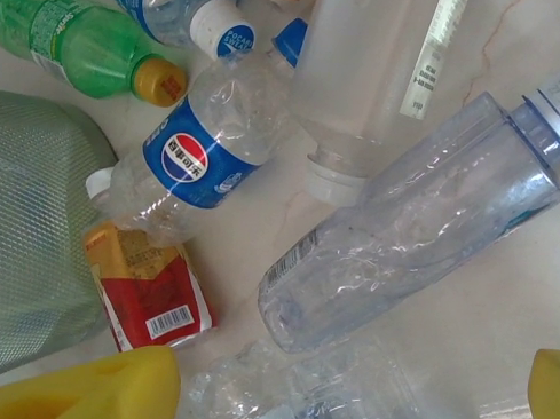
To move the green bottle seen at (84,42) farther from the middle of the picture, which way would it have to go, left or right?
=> Left
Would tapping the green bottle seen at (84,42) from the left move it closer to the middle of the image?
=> Yes
